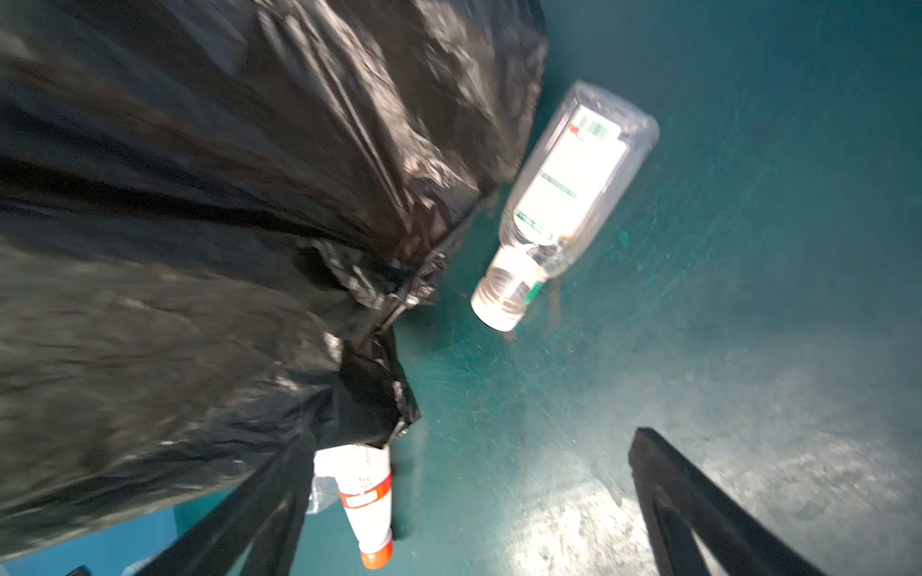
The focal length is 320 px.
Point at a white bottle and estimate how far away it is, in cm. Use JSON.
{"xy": [600, 137], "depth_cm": 18.3}
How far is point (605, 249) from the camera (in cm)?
23.8
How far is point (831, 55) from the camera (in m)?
0.179
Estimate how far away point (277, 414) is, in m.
0.174
